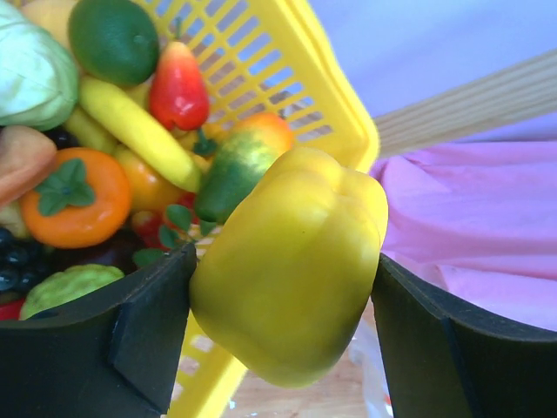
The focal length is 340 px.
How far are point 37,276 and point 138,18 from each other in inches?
9.16

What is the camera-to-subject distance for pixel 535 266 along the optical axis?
0.447 m

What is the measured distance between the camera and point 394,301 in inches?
4.35

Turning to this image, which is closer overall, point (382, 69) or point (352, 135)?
point (352, 135)

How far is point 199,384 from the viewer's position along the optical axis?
197mm

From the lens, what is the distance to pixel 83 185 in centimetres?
26.9

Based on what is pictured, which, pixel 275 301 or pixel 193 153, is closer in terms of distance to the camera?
pixel 275 301

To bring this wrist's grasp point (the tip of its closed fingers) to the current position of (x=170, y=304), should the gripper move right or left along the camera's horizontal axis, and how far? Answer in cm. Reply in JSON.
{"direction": "left", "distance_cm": 3.7}

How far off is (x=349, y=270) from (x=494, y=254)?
0.499 metres

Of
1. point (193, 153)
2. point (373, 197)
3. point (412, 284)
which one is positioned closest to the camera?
point (412, 284)

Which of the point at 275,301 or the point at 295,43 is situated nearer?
the point at 275,301

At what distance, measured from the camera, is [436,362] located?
0.262 ft

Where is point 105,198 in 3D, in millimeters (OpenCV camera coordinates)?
(-146, -11, 277)

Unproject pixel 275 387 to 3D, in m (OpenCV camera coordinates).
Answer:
(-0.012, 0.257, 0.493)

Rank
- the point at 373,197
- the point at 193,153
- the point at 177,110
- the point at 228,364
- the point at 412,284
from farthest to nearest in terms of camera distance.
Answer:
1. the point at 193,153
2. the point at 177,110
3. the point at 228,364
4. the point at 373,197
5. the point at 412,284

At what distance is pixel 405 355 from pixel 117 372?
7.8 cm

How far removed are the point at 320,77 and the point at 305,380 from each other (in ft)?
0.787

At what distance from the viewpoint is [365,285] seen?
0.122m

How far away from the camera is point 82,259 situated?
0.955 feet

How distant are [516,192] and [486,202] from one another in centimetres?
4.8

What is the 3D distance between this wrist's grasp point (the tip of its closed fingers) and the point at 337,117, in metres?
0.194

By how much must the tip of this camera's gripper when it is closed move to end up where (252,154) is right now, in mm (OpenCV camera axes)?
(-26, -68, 147)

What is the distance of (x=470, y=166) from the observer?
65.8cm

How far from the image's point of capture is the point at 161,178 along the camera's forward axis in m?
0.322

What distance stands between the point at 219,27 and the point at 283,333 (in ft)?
0.935

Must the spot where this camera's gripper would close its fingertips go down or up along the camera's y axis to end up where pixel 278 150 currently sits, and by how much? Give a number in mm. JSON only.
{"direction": "up", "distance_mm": 75}

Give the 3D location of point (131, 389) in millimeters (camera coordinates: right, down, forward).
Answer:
(-39, 45, 86)
